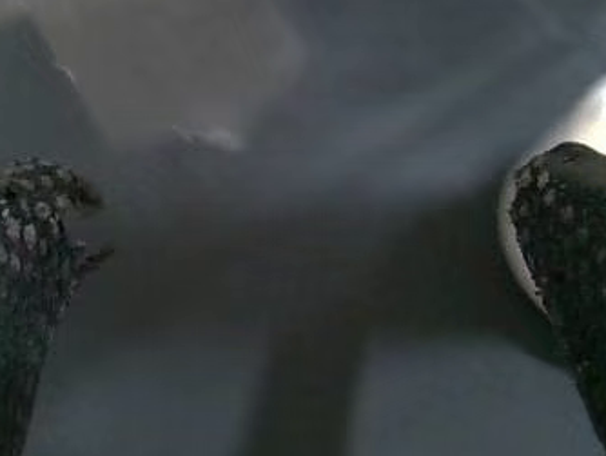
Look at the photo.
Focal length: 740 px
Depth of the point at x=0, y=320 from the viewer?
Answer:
The camera is 2.8 in from the point at x=0, y=320.
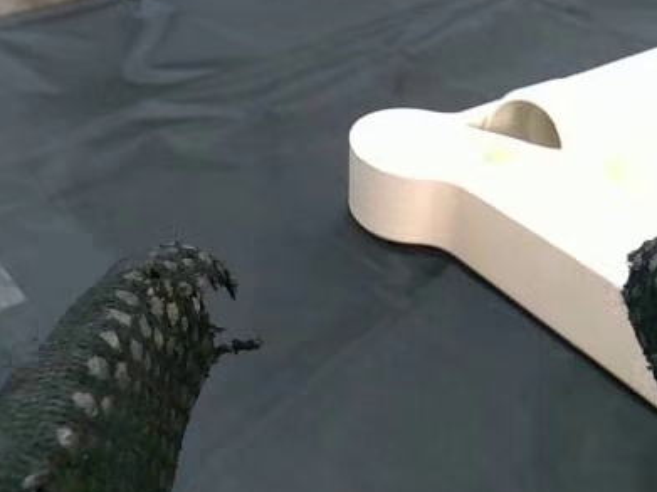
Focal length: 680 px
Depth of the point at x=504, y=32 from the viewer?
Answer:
The camera is 17.9 in from the point at x=504, y=32.
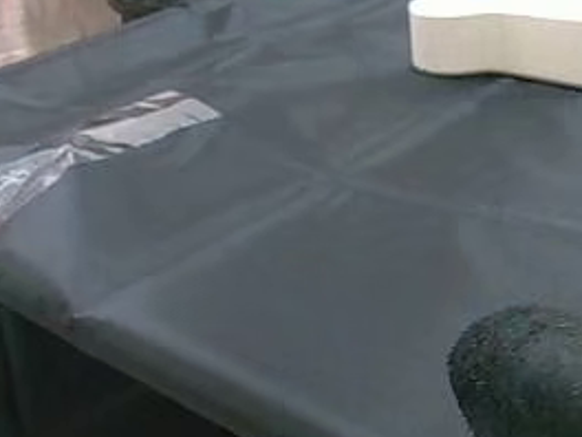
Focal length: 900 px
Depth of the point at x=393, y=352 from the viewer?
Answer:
The camera is 11.0 in from the point at x=393, y=352.
